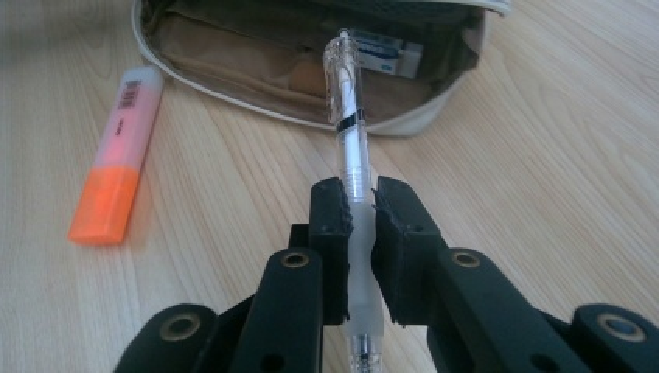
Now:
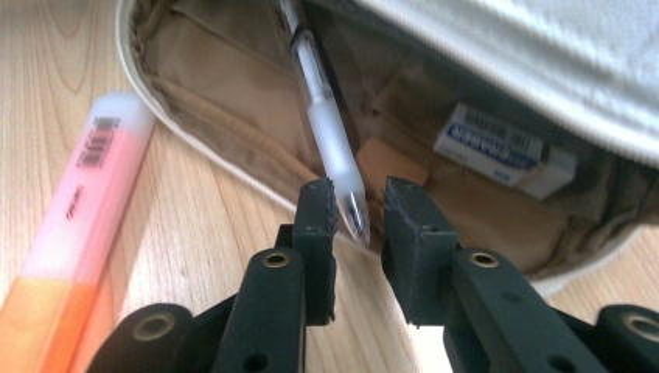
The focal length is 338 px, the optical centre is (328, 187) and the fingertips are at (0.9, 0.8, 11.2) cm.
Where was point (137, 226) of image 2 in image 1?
[159, 143]
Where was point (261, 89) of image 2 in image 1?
[233, 47]
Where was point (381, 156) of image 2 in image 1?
[313, 71]
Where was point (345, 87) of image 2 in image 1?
[286, 38]
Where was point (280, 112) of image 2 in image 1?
[247, 58]
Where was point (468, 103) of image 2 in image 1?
[357, 27]
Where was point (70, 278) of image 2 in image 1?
[123, 163]
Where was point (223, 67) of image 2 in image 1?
[205, 40]
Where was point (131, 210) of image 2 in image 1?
[154, 136]
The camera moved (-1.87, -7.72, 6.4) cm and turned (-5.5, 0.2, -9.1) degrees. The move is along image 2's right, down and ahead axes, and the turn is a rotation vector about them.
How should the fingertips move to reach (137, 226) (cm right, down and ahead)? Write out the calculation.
In image 1: (159, 143)
Lens distortion: small
With the camera's turn undone = (159, 143) rotated by (5.5, -0.2, 9.1) degrees = (166, 82)
Shift in y = 82 - 226 = -144 px
Pixels from centre = 82 - 187 = -105 px
Depth = (focal length * move down - pixels from centre * move ahead) / shift = (338 * (-7.72) - (-105) * 6.4) / (-144) = (-2609.36 - (-672)) / (-144) = -1937.36 / (-144) = 13.5 cm
Right of the camera = (x - centre x) * depth / focal length = (137 - 328) * 13.5 / 338 = -7.6 cm
Down from the camera = (y - centre y) * depth / focal length = (226 - 187) * 13.5 / 338 = 1.6 cm
From the fingertips = (right, down, depth) - fingertips = (-7.6, 1.6, 13.5) - (0.9, 0.8, 11.2) = (-8.5, 0.8, 2.3) cm
Is that point where the fingertips would close? no
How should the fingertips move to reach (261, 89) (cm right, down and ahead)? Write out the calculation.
In image 1: (233, 47)
Lens distortion: small
With the camera's turn undone = (233, 47) rotated by (5.5, -0.2, 9.1) degrees = (254, -7)
Shift in y = -7 - 89 = -96 px
Pixels from centre = -7 - 187 = -194 px
Depth = (focal length * move down - pixels from centre * move ahead) / shift = (338 * (-7.72) - (-194) * 6.4) / (-96) = (-2609.36 - (-1241.6)) / (-96) = -1367.76 / (-96) = 14.2 cm
Right of the camera = (x - centre x) * depth / focal length = (261 - 328) * 14.2 / 338 = -2.8 cm
Down from the camera = (y - centre y) * depth / focal length = (89 - 187) * 14.2 / 338 = -4.1 cm
From the fingertips = (right, down, depth) - fingertips = (-2.8, -4.1, 14.2) - (0.9, 0.8, 11.2) = (-3.7, -4.9, 3.0) cm
Is that point where the fingertips would close? no
